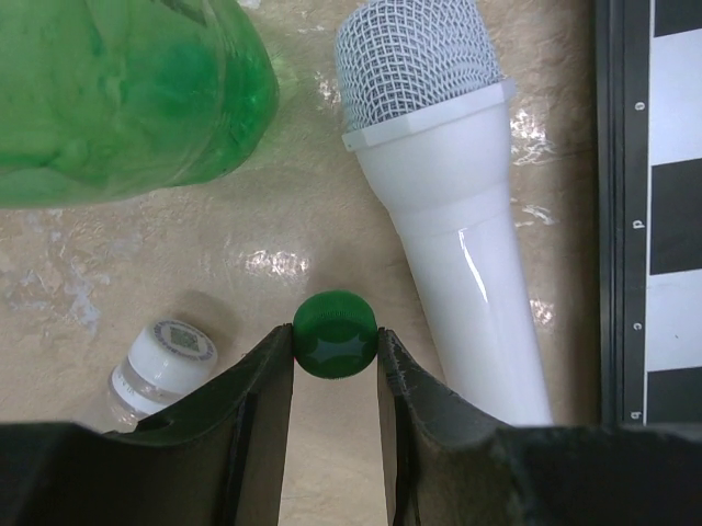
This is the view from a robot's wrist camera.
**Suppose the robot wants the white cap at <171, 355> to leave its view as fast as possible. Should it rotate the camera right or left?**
right

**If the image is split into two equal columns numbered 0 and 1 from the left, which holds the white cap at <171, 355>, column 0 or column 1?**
column 0

